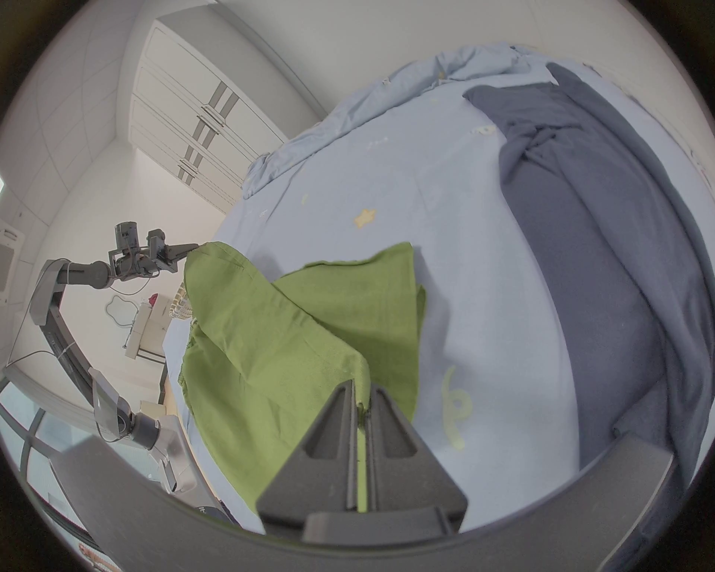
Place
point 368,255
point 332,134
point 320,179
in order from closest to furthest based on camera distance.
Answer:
point 368,255 → point 320,179 → point 332,134

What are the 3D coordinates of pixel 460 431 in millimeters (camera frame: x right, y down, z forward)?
(66, 92, 96)

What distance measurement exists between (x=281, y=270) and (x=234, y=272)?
0.074m

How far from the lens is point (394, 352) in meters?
0.126

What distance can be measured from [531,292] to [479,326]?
0.150 ft

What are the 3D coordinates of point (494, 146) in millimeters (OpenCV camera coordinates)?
(177, -180, 181)

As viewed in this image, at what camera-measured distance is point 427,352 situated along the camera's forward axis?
0.433 ft

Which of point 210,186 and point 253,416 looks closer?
point 253,416

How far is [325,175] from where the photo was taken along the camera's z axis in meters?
0.407

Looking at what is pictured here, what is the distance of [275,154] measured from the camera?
877 millimetres

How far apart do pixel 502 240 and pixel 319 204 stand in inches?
12.12

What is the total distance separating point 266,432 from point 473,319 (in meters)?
0.219

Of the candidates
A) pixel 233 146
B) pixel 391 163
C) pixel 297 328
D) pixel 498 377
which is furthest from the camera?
pixel 233 146

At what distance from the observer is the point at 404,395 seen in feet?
0.379

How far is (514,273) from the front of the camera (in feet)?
0.393

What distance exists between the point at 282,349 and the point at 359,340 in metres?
0.077

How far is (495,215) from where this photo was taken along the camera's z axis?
0.148 metres

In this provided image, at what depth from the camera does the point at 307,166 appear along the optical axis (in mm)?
545

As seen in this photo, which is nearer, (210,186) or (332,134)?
(332,134)

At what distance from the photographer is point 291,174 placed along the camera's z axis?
60.3 cm

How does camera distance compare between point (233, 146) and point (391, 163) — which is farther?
point (233, 146)

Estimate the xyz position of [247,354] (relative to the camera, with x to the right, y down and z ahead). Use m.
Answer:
(-0.118, 0.073, 0.184)

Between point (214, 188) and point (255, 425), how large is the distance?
2.348 metres
